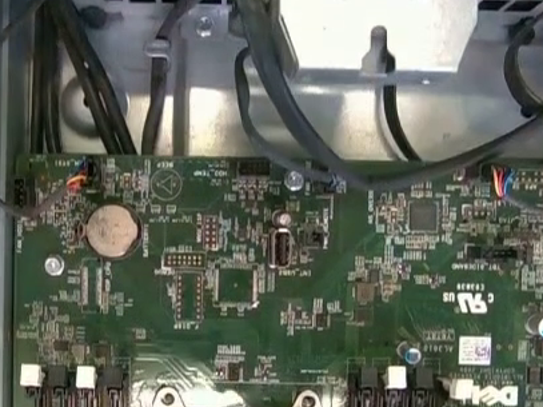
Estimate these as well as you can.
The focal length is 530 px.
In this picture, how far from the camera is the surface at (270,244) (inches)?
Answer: approx. 8.1 inches
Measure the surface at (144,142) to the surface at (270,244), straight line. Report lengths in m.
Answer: approx. 0.068 meters
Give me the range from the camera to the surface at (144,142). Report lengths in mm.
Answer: approx. 218 millimeters
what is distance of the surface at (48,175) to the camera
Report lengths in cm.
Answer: approx. 20.3 centimeters
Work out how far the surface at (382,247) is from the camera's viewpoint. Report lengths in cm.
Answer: approx. 21.5 centimeters
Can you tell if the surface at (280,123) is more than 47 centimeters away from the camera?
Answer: no
